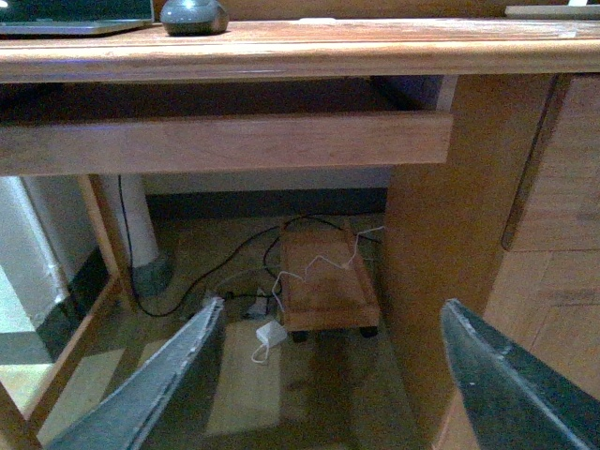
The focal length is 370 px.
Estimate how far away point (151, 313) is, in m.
1.15
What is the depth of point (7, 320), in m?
0.86
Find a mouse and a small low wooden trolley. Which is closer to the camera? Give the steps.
Mouse: at (193, 16), depth ≈ 36.1 cm
Small low wooden trolley: at (327, 281), depth ≈ 118.2 cm
Comparison: 36.1 < 118.2
Answer: mouse
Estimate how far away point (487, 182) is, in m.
0.48
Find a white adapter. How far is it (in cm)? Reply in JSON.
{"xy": [271, 337], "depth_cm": 105.1}
